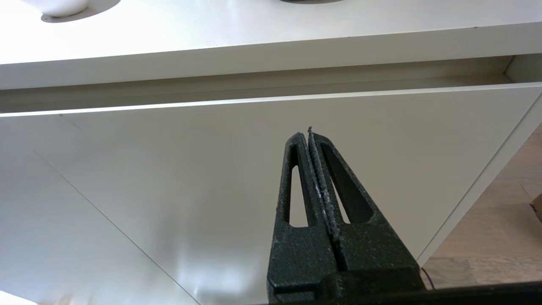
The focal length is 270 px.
Q: what depth is the spot at pixel x=200, y=183 at
A: 13.8 inches
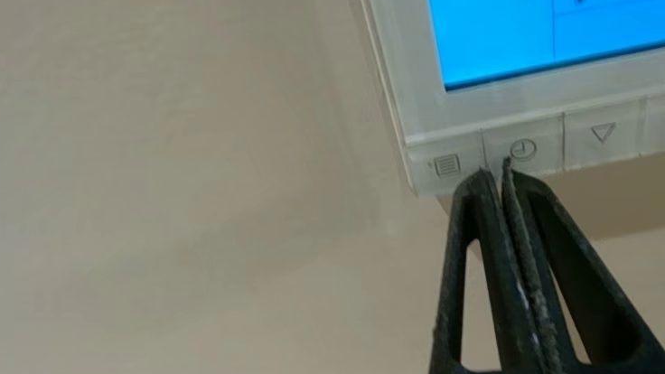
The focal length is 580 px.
Q: what depth is the spot at pixel x=139, y=220 at
A: 6.9 inches
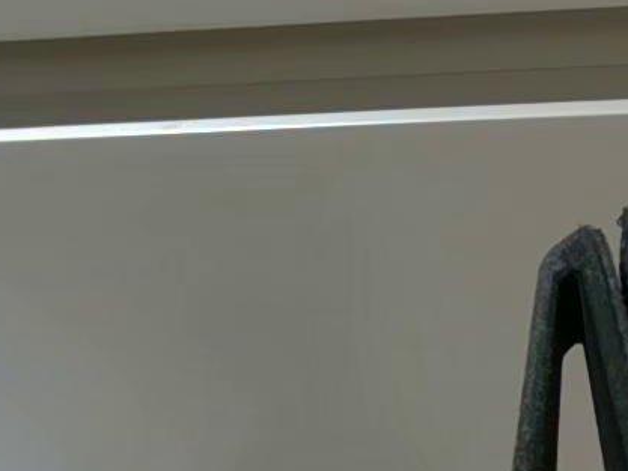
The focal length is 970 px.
Q: what depth is the spot at pixel x=431, y=173 at
A: 10.6 inches
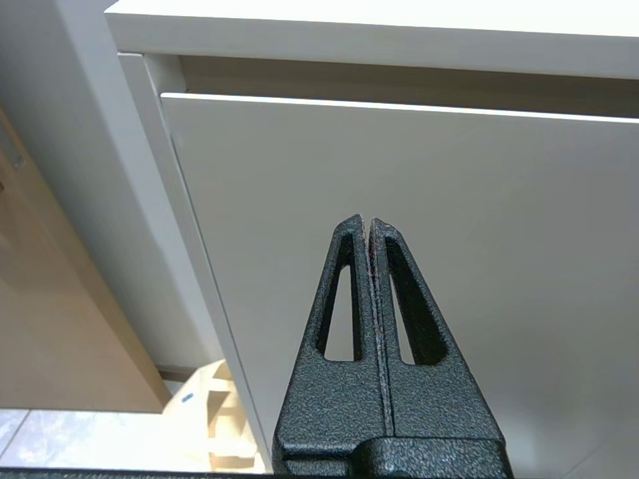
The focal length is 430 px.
Q: what depth is the spot at pixel x=60, y=340 at
A: 39.0 inches
